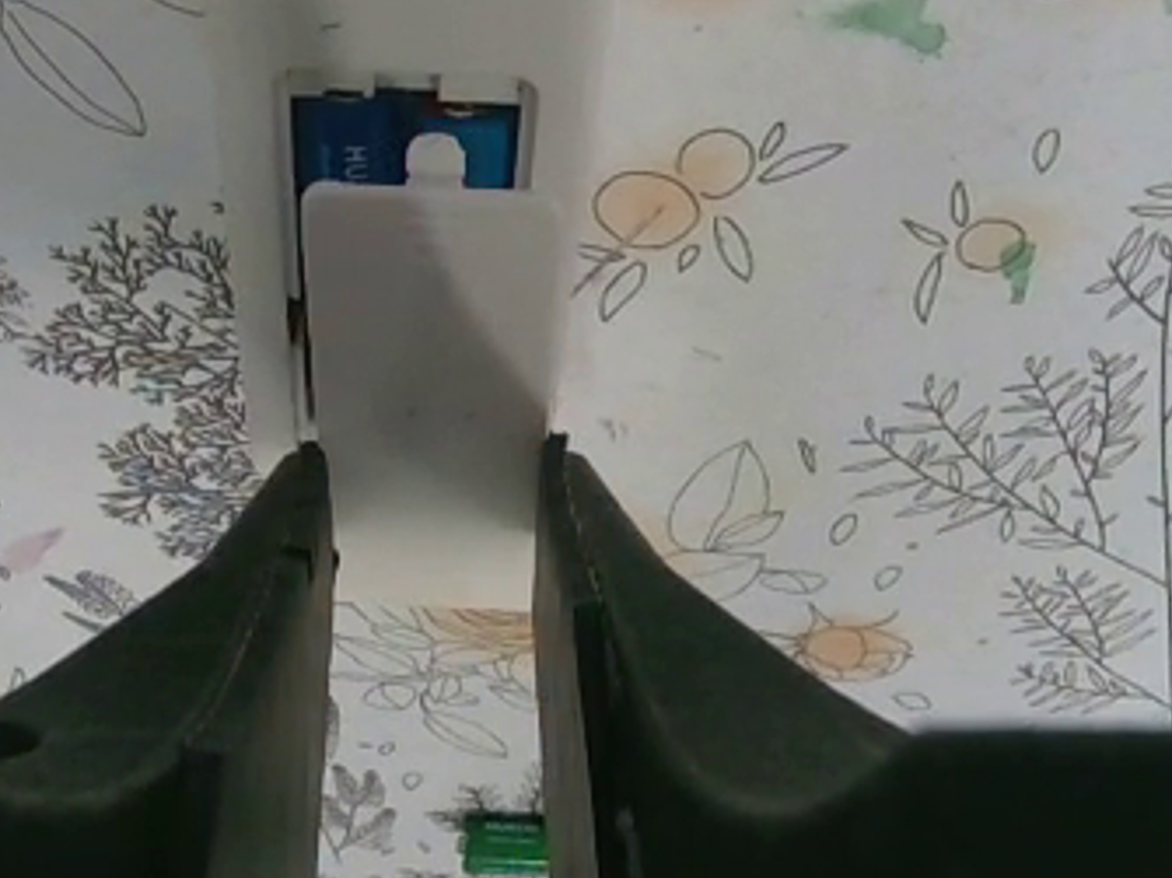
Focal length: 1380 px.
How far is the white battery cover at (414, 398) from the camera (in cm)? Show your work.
Physical size ≈ 2.4 cm
Opposite edges: (313, 398), (551, 398)
Size in the image = 551 - 313 = 238 px
Distance from the camera = focal length × physical size / size in the image = 1380 × 2.4 / 238 = 13.9 cm
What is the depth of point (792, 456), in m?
0.193
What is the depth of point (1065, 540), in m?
0.205
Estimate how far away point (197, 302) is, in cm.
17.3
